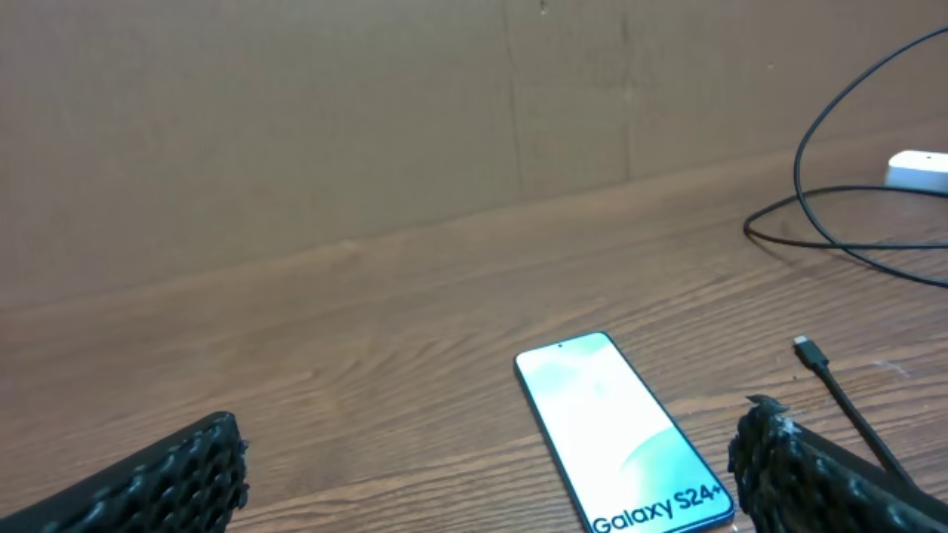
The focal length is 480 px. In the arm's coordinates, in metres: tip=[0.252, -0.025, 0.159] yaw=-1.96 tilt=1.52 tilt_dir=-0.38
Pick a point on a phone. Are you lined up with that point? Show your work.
Phone: at (643, 486)
Spot straight below the gripper: below the image
Error right in the image ≈ 0.069 m
Error up in the image ≈ 0.098 m
Image right, in the arm's axes = (cos(yaw), sin(yaw)) = (cos(-1.96), sin(-1.96)) = (-0.379, -0.925)
Image up, in the arm's axes = (-sin(yaw), cos(yaw)) = (0.925, -0.379)
Move = error right × image right + error up × image up = 0.069 × (-0.379, -0.925) + 0.098 × (0.925, -0.379) = (0.064, -0.101) m
Target = tip + move = (0.252, -0.025) + (0.064, -0.101) = (0.316, -0.126) m
Length of the move = √(0.064² + (-0.101)²) = 0.120 m
Lined up (within 0.02 m)? 0.120 ≥ 0.02, so no
